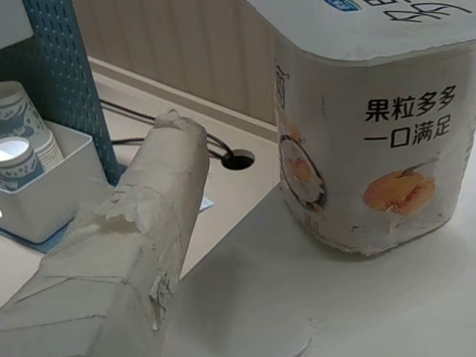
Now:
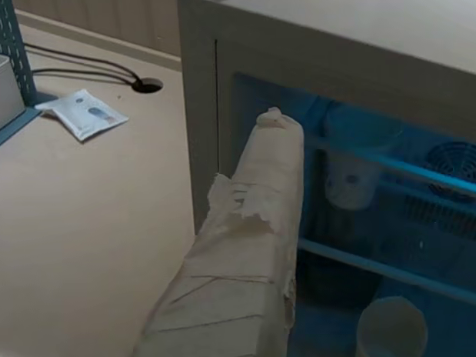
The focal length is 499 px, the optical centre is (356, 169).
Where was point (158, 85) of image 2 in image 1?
[249, 157]
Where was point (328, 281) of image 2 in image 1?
out of view
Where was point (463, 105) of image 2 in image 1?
out of view
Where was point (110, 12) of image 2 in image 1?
[206, 75]
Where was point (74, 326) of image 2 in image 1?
out of view
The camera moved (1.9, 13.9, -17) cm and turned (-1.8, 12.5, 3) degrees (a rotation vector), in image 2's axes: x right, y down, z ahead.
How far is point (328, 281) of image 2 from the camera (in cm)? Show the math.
Match in image 1: out of view, so can't triangulate
Depth ≈ 58.0 cm
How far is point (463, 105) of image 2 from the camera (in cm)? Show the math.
Match in image 1: out of view, so can't triangulate
Depth ≈ 24.6 cm
